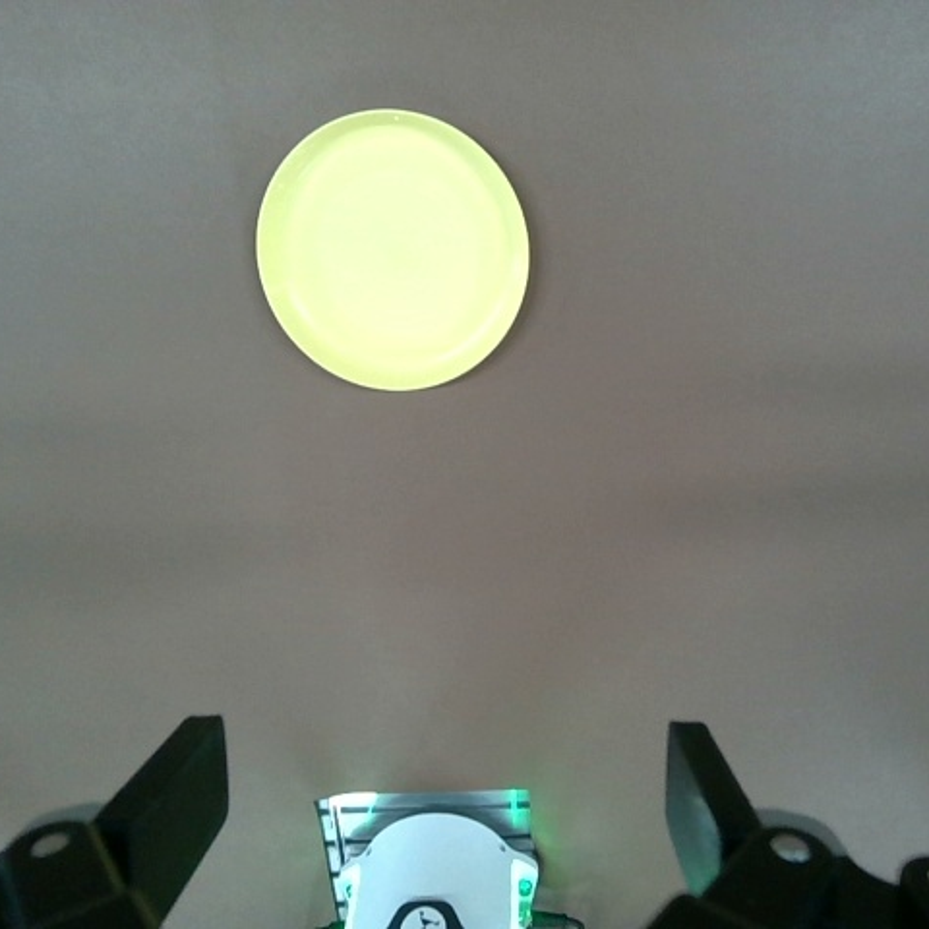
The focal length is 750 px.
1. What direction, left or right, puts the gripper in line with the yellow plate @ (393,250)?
left
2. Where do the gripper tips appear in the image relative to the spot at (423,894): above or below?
above
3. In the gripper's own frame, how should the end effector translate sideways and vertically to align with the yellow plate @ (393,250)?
2.5 inches to the left, 6.6 inches up
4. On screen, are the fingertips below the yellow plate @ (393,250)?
yes
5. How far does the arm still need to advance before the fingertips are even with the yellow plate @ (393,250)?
roughly 14.9 inches
